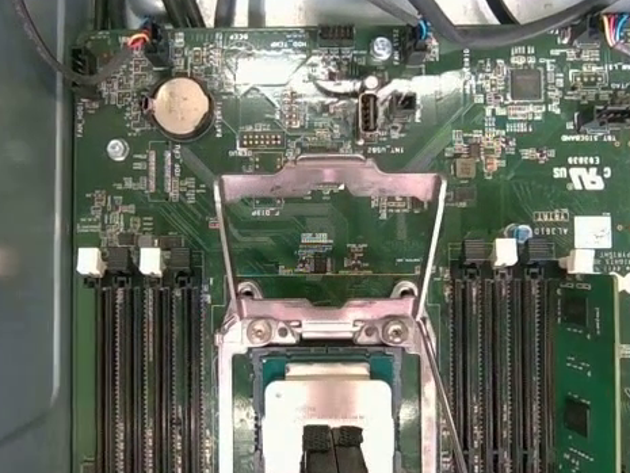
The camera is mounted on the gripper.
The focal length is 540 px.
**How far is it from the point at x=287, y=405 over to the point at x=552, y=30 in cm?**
16.1

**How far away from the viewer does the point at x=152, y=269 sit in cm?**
17.2

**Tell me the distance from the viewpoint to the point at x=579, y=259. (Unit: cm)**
16.9

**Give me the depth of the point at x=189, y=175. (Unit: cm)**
19.1

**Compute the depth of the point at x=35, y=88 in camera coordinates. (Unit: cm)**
17.0

